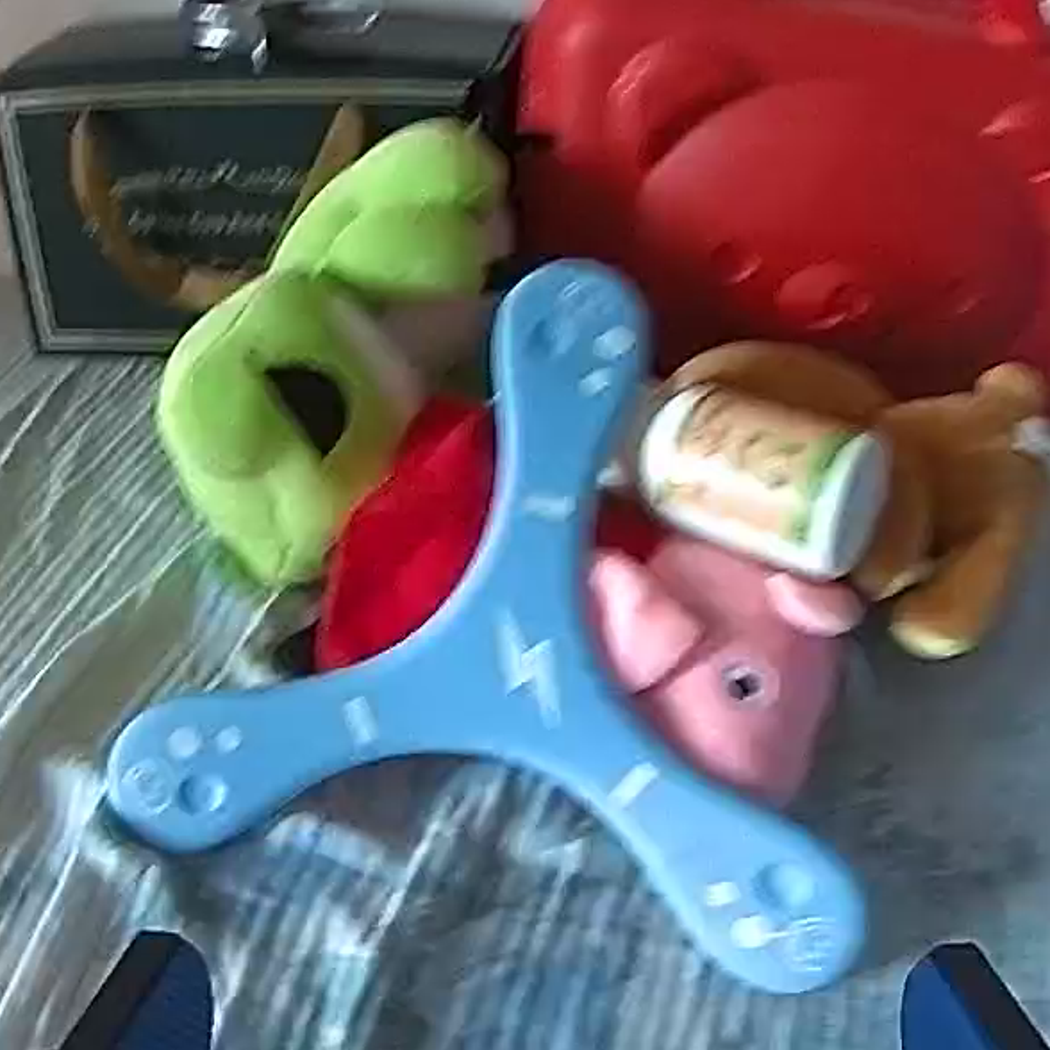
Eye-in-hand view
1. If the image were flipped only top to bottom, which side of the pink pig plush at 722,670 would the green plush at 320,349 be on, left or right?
left
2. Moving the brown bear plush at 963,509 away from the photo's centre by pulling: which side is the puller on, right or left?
right
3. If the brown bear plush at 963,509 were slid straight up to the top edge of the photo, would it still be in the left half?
no
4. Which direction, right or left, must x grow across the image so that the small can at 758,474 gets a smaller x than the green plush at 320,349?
left
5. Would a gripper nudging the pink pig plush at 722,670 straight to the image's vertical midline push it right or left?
left
